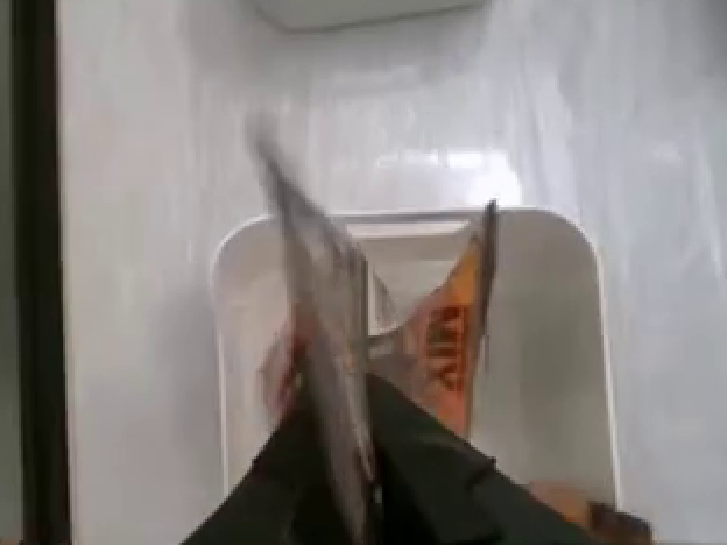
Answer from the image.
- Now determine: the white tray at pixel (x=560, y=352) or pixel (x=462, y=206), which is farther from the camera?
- pixel (x=462, y=206)
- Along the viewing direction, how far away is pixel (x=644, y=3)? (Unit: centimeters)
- 38.7 centimeters
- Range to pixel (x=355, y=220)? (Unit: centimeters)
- 35.0 centimeters
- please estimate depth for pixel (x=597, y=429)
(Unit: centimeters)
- 28.4 centimeters
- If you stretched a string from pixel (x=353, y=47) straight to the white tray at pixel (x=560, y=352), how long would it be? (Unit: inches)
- 6.8 inches
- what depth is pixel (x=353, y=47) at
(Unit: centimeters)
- 36.7 centimeters
